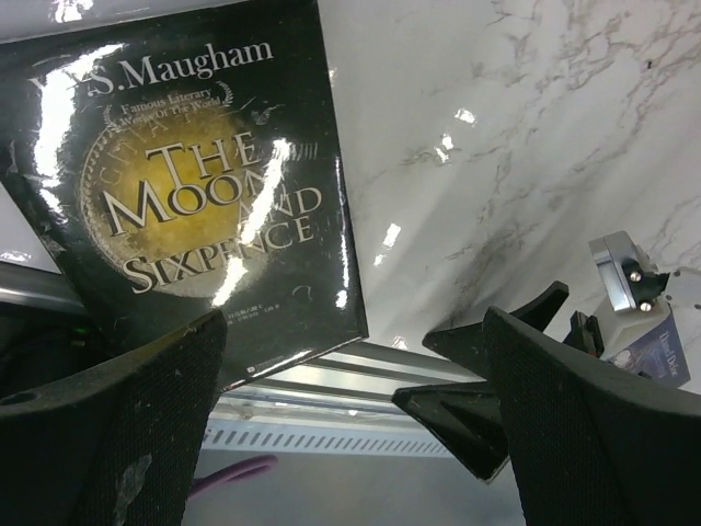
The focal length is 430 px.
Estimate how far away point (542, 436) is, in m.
0.102
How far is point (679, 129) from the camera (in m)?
0.327
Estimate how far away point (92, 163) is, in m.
0.187
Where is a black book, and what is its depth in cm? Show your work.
Location: (171, 167)
Opposite edges: (34, 227), (341, 177)
Apparent size = sqrt((341 - 34)^2 + (227 - 177)^2) = 311 px
Real size: about 14.8 cm
Depth = focal length * real size / apparent size = 430 * 14.8 / 311 = 20.5 cm
